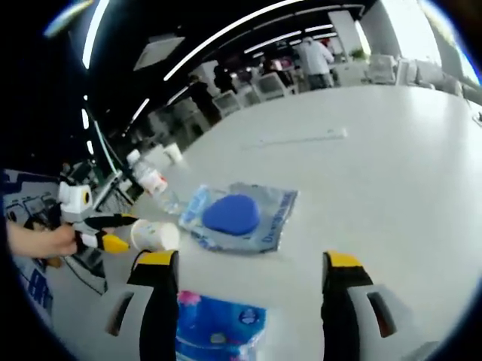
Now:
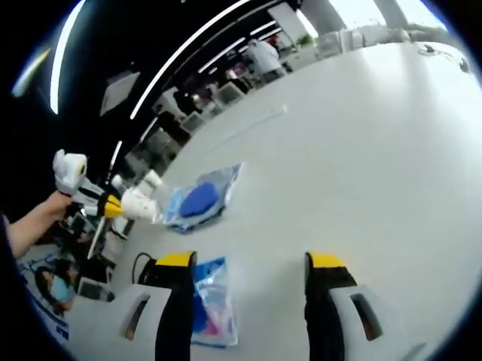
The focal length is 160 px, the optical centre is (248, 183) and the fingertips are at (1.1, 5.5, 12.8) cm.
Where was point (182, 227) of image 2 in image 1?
[205, 240]
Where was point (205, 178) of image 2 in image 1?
[243, 189]
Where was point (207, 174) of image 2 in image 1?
[246, 185]
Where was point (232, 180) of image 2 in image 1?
[285, 215]
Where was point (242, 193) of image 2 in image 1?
[291, 232]
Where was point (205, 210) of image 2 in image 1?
[240, 234]
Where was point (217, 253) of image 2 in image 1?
[255, 299]
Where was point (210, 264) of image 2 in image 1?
[243, 308]
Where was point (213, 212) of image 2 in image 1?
[254, 246]
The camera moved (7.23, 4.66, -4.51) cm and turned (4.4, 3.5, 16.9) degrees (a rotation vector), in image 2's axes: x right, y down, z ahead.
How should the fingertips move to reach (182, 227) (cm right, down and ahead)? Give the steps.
In image 1: (205, 240)
Lens distortion: small
With the camera's turn undone = (205, 240) rotated by (-4.4, -3.5, -16.9) degrees = (214, 267)
Shift in y = 267 - 227 = 40 px
Pixels from centre = 267 - 183 = 84 px
Depth = (focal length * move down - pixels from centre * move ahead) / shift = (160 * 4.66 - 84 * (-4.51)) / 40 = (745.6 - (-378.84)) / 40 = 1124.44 / 40 = 28.1 cm
Right of the camera: about -12.6 cm
Down from the camera: about 8.5 cm
Offset = (right, down, depth) - fingertips = (-12.6, 8.5, 28.1) - (1.1, 5.5, 12.8) = (-13.7, 3.0, 15.3) cm
Would closing now pinch that exact spot? no
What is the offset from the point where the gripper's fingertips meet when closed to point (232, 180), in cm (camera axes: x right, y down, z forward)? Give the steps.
In image 1: (285, 215)
Lens distortion: small
With the camera's turn undone = (285, 215) rotated by (-4.4, -3.5, -16.9) degrees = (285, 216)
Shift in x = 285 - 232 = 53 px
Pixels from centre = 285 - 248 = 37 px
Depth = (focal length * move right - pixels from centre * move ahead) / shift = (160 * 7.23 - 37 * (-4.51)) / 53 = (1156.8 - (-166.87)) / 53 = 1323.67 / 53 = 25.0 cm
Right of the camera = (x - centre x) * depth / focal length = (232 - 248) * 25.0 / 160 = -2.5 cm
Down from the camera = (y - centre y) * depth / focal length = (180 - 183) * 25.0 / 160 = -0.5 cm
Offset = (right, down, depth) - fingertips = (-2.5, -0.5, 25.0) - (1.1, 5.5, 12.8) = (-3.6, -6.0, 12.2) cm
Would closing now pinch that exact spot? no
